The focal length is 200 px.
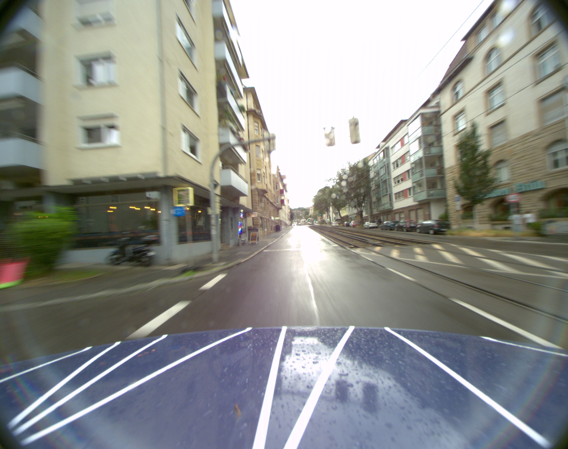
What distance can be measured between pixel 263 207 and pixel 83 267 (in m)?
23.0

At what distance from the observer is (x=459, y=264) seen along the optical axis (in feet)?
24.0

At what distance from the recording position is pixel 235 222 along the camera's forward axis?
54.2ft

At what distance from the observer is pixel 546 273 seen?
5710 millimetres

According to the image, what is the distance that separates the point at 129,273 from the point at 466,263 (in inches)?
496

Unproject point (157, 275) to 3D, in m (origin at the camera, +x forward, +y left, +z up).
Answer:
(7.36, 4.70, -1.78)

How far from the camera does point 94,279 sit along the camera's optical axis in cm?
643

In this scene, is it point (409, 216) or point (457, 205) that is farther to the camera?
point (409, 216)

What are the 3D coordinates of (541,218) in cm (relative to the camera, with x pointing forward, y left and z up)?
(1447, -1859, 62)

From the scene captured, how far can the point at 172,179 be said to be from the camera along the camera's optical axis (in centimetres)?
880

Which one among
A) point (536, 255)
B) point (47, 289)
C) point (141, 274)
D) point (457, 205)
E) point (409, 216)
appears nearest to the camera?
point (47, 289)

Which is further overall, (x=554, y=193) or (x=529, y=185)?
(x=529, y=185)

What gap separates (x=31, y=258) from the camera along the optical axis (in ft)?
17.9

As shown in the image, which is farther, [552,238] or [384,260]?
[552,238]

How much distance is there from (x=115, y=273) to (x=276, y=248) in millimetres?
9983

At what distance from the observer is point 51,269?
19.1 feet

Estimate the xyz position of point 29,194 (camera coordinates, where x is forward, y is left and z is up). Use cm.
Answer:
(805, 1034, 131)

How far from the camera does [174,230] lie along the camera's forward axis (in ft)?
28.5

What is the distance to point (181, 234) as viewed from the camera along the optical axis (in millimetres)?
9309

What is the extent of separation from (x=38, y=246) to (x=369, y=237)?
24.1m

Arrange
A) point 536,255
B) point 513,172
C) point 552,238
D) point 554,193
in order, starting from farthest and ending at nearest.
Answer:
1. point 513,172
2. point 554,193
3. point 552,238
4. point 536,255

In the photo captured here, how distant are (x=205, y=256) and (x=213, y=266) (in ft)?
10.2

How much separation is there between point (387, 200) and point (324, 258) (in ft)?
110
